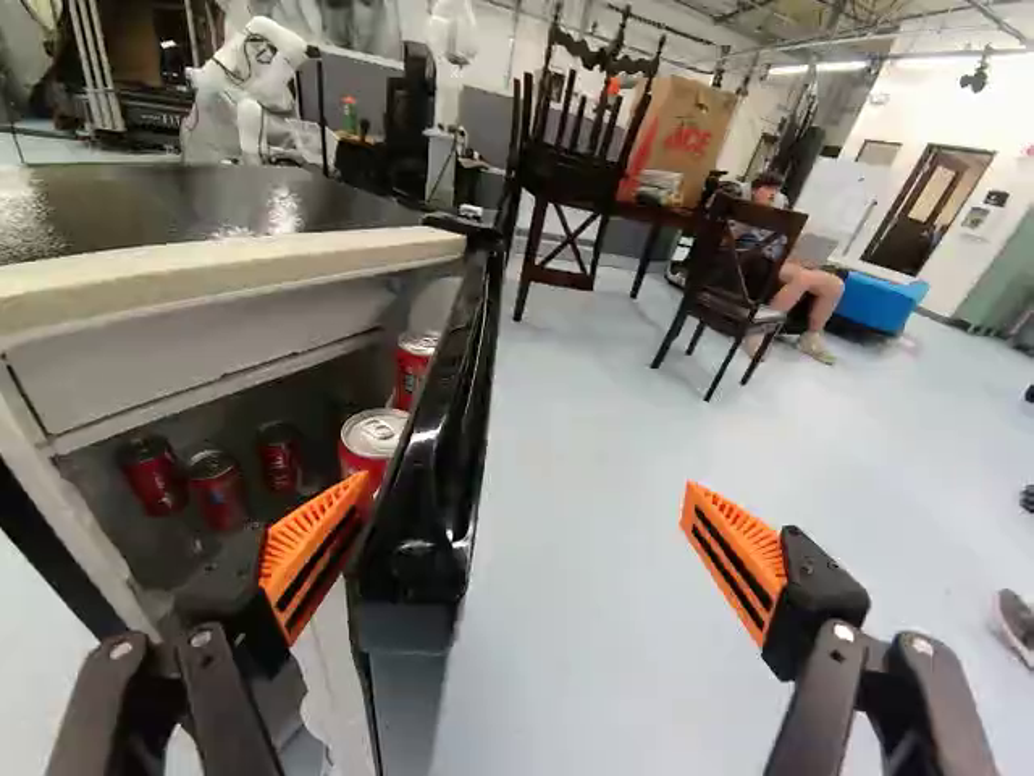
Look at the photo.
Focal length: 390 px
[request] What would a ruler say the red can at (149, 464) is, lengthwise? In cm, please.
[reply] ~10.2cm
[request] Who is nearer to the camera, the cardboard box at (687, 120) or the fridge?
[reply] the fridge
